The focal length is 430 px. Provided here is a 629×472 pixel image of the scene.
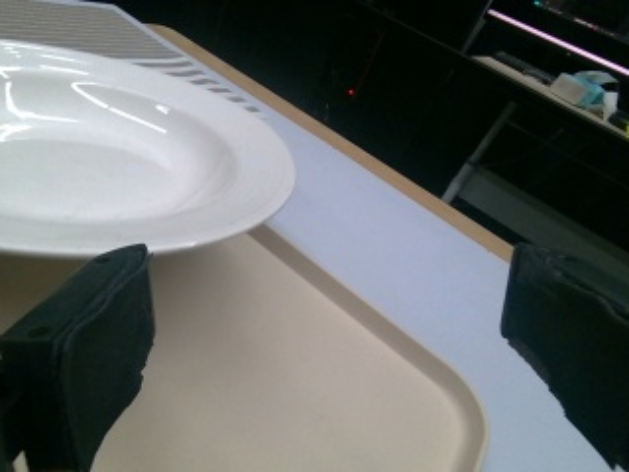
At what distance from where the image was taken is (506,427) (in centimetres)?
25.8

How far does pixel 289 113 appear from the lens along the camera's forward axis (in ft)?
1.773

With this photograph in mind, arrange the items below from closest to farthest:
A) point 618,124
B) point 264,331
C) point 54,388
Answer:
1. point 54,388
2. point 264,331
3. point 618,124

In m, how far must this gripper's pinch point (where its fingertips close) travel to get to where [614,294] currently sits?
0.062

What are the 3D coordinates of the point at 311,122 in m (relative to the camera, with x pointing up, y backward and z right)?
(0.144, -0.544, -0.005)

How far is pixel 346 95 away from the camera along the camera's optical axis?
190.8cm

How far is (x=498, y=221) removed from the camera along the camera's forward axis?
67.55 inches

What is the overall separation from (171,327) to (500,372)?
0.725 ft

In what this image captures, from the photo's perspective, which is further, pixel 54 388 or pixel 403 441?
pixel 403 441

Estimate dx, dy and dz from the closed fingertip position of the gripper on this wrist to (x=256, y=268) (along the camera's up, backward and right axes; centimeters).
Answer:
(-1.4, -16.3, -4.0)

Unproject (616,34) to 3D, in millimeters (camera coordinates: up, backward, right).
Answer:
(622, -1366, 928)

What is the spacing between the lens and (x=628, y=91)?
4.546 ft

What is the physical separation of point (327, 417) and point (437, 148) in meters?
1.669

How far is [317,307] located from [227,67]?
0.442 metres

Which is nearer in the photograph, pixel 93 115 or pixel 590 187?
pixel 93 115

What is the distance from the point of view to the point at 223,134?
0.876 feet

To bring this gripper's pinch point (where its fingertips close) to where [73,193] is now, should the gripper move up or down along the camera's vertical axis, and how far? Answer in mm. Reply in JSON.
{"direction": "up", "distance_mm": 30}

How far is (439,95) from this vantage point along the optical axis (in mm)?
1691

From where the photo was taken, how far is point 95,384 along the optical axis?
6.6 centimetres

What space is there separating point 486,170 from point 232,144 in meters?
1.593

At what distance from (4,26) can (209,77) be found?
210 mm

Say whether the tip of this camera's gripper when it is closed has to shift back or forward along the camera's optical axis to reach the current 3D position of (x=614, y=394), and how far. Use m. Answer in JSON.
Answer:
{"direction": "back", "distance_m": 0.044}

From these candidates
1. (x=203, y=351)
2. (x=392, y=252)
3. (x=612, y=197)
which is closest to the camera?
(x=203, y=351)

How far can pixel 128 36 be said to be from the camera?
51.7 centimetres

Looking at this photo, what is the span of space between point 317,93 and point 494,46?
0.714 metres

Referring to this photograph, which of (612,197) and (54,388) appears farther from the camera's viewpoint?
(612,197)

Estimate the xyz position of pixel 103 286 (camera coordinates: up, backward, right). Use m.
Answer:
(-0.009, -0.071, -0.036)
